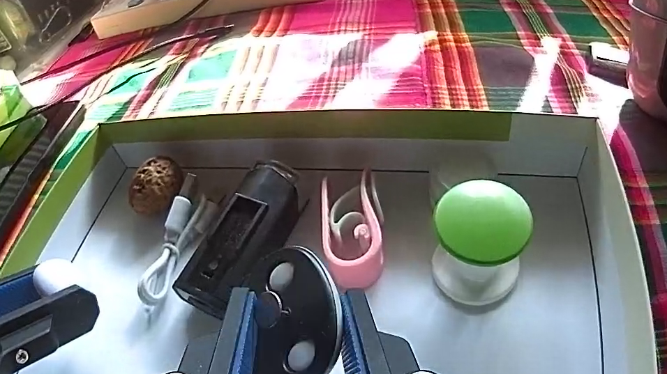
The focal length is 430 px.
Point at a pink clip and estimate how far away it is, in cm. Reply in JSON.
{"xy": [351, 221], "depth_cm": 16.2}
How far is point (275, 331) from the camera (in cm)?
11.9
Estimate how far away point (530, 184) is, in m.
0.16
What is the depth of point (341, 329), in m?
0.11
